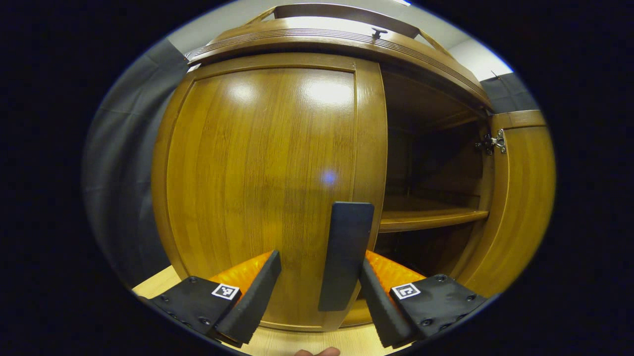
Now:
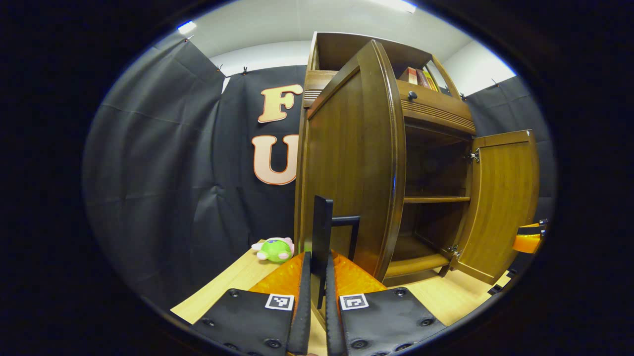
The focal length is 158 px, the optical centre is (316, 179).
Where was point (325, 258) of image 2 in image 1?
on the gripper
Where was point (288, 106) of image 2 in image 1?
hidden
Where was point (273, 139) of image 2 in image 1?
hidden
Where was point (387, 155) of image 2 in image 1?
moved
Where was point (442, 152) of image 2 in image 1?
[439, 138]
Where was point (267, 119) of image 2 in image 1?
hidden
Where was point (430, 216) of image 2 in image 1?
[416, 233]
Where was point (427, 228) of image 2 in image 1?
[412, 249]
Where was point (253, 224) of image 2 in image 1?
hidden
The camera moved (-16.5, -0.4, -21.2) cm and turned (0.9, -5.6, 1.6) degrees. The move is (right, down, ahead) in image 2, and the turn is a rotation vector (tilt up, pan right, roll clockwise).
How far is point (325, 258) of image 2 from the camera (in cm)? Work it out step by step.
Match in image 1: it moves with the camera, so can't triangulate
Estimated depth ≈ 10.1 cm
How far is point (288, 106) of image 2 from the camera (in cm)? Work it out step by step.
Match in image 1: hidden, so can't triangulate
Estimated depth ≈ 87.3 cm
